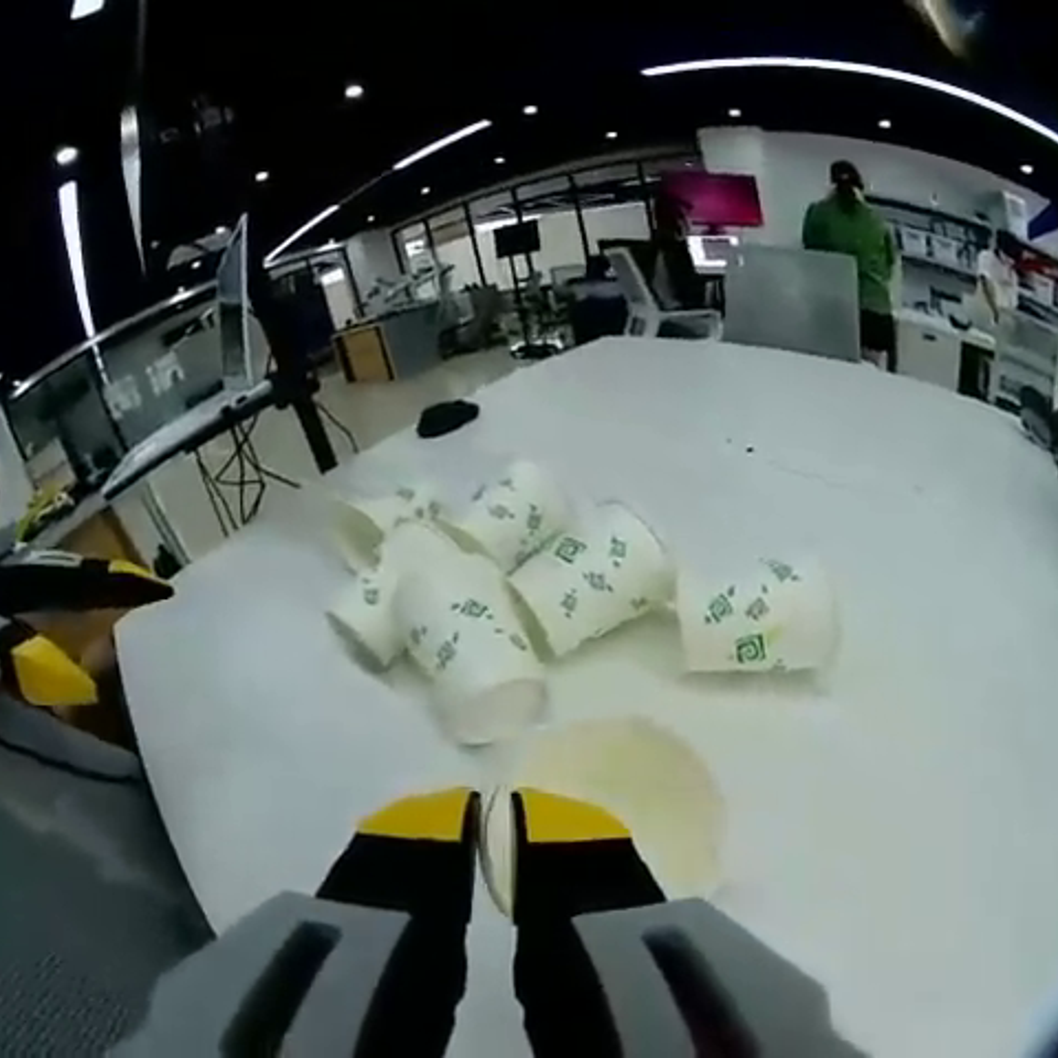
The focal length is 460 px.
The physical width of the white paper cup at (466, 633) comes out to 55 mm.
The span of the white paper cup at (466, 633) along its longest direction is 104 mm.
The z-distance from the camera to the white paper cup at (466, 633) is 224 mm.
